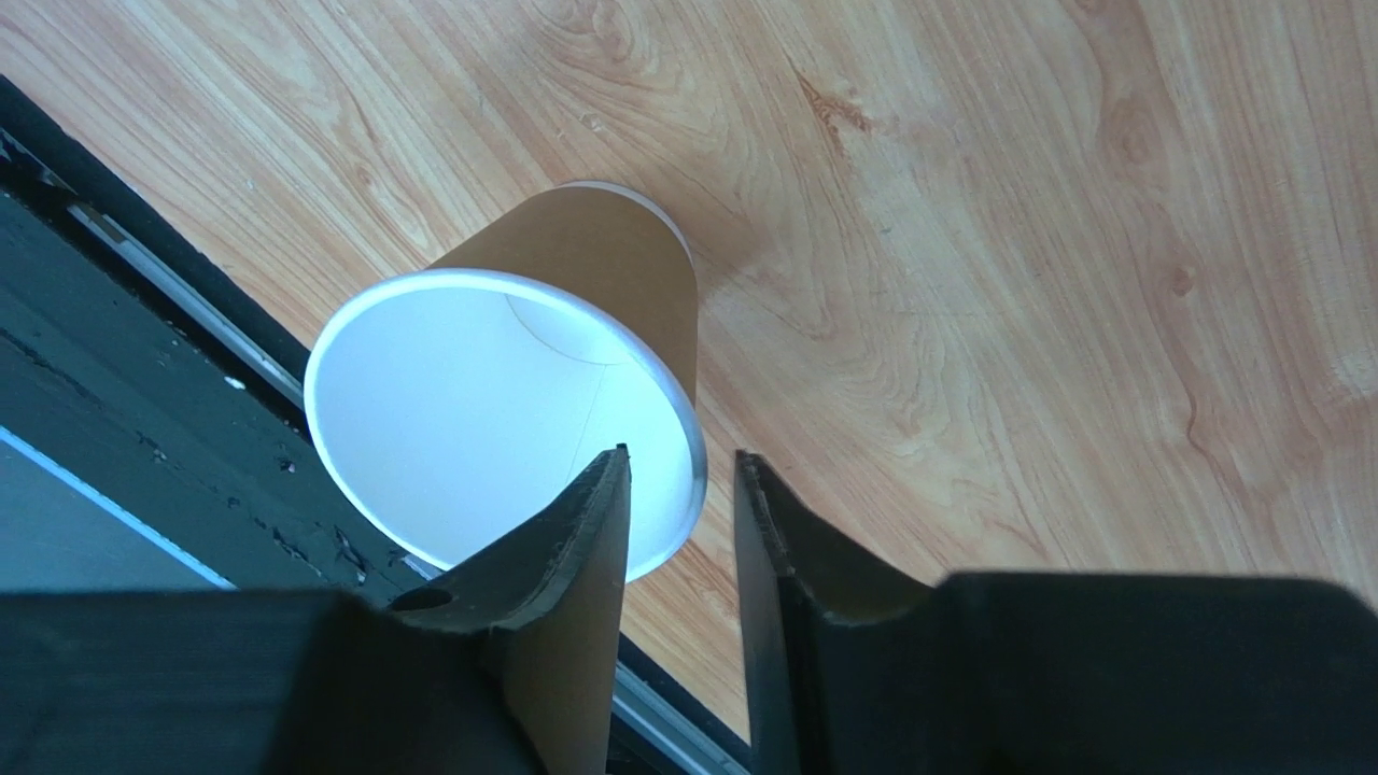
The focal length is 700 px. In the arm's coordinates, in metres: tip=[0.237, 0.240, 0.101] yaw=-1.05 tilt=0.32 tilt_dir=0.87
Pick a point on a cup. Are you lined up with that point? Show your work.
Cup: at (470, 405)
Where the gripper would land: (710, 289)
Gap right in the picture ≈ -0.058 m
Gap up in the picture ≈ -0.007 m
Picture right, in the arm's axes = (cos(yaw), sin(yaw)) = (cos(-1.05), sin(-1.05)) = (0.498, -0.867)
Picture up, in the arm's axes = (-sin(yaw), cos(yaw)) = (0.867, 0.498)
Move = gap right * picture right + gap up * picture up = -0.058 * (0.498, -0.867) + (-0.007) * (0.867, 0.498) = (-0.035, 0.047) m
Target = tip + move = (0.237, 0.240) + (-0.035, 0.047) = (0.202, 0.287) m
Distance to move = sqrt((-0.035)^2 + 0.047^2) = 0.059 m
Lined up (within 0.02 m)? 0.059 >= 0.02, so no
